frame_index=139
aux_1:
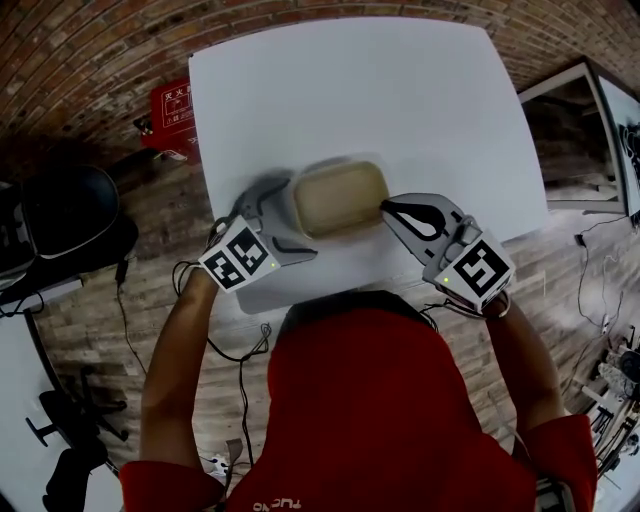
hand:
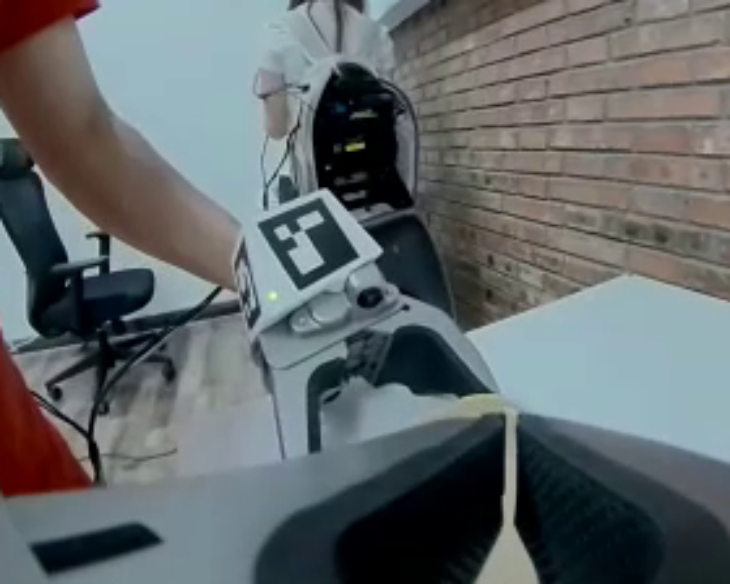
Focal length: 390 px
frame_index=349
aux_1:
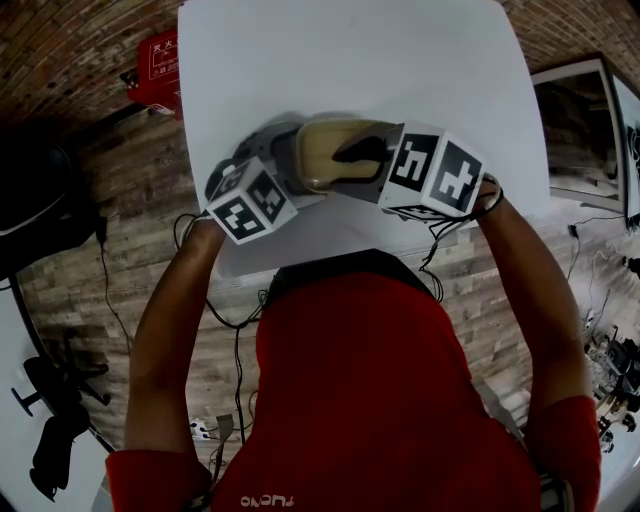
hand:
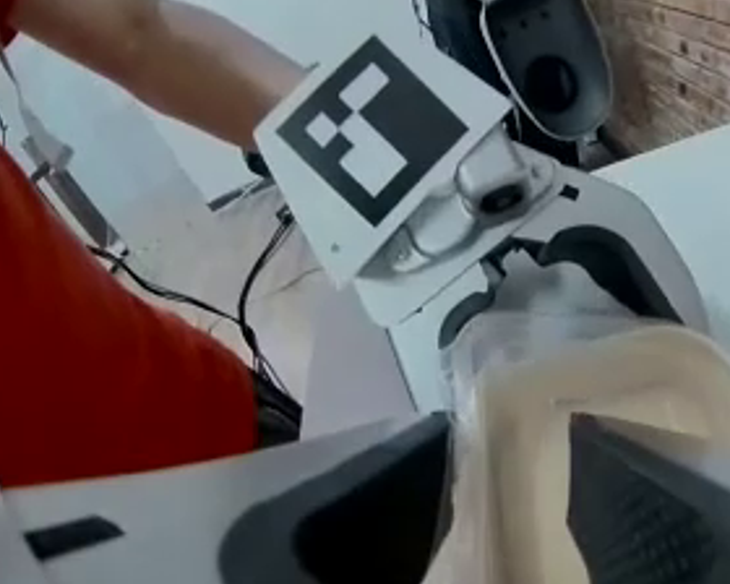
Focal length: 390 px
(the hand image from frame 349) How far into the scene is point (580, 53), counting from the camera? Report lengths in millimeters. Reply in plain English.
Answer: 842 millimeters, roughly.
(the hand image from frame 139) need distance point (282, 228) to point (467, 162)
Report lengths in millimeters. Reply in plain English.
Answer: The distance is about 1019 millimeters.
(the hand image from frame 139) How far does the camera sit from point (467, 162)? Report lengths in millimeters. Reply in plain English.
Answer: I'd say 1154 millimeters.
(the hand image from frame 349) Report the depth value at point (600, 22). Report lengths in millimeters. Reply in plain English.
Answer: 1003 millimeters or so.
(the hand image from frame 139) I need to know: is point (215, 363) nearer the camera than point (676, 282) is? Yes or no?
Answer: No.
